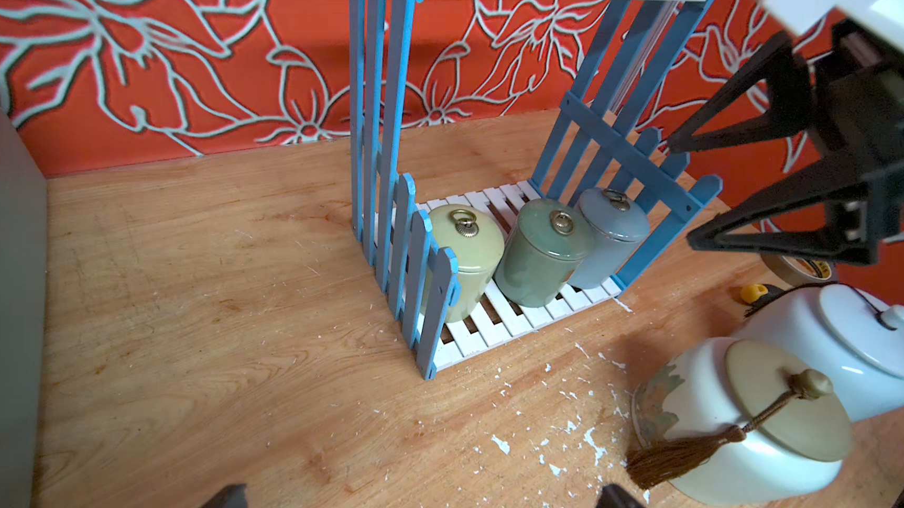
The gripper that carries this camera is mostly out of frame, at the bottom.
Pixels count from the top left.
(1) Estimate the distance between the fingertips and the green canister at (549,244). Roughly is fine.
Solution: ~0.30 m.
(2) Would a 0.1 m advance of the TCP along its approach vector fall short of the white canister at (721,382)?
Solution: Yep.
(3) Align with the white canister at (721,382): left or right?
Solution: Right.
